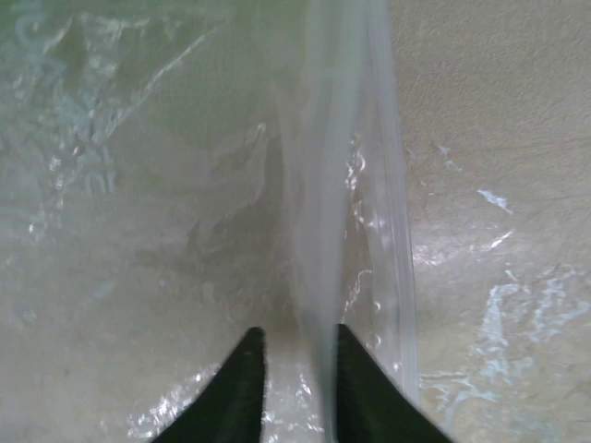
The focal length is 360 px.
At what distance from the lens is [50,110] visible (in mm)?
94

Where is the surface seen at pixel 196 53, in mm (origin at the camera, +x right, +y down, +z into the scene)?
(-24, -41, 89)

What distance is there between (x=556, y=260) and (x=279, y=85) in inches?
3.56

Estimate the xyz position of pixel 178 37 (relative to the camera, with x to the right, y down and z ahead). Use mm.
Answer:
(-28, -45, 89)

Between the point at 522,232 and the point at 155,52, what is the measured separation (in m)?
0.108

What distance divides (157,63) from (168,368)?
0.298ft

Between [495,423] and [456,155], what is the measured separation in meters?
0.089

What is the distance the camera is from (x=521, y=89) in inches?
3.50

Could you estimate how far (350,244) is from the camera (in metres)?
0.099

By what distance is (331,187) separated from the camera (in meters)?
0.096

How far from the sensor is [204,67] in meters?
0.089

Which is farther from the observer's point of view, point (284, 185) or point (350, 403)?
point (284, 185)

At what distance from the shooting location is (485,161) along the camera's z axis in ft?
0.308

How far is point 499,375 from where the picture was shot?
11.1cm

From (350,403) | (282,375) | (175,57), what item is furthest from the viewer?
(282,375)

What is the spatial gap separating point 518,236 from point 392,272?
0.036 m

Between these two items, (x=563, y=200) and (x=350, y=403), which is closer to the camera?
(x=350, y=403)

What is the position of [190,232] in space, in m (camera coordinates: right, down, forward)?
(-0.028, 0.004, 0.100)

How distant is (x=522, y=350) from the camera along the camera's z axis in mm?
108

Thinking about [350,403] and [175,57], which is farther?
[175,57]

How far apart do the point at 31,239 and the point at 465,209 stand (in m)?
0.124

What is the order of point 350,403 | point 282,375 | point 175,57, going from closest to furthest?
1. point 350,403
2. point 175,57
3. point 282,375

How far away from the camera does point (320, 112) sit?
9.1 cm
